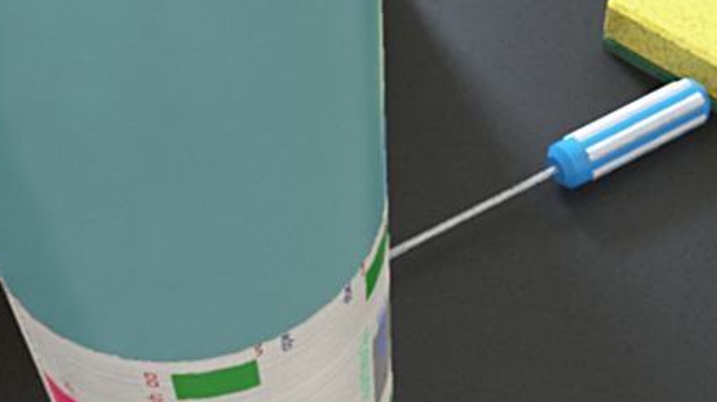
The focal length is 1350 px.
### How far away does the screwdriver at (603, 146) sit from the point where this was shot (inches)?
19.0 in

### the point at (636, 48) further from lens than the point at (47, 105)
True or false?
True

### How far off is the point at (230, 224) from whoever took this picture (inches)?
9.5 in

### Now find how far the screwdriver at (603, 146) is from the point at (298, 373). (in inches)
8.9 in

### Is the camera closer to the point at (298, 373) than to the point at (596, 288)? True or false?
True

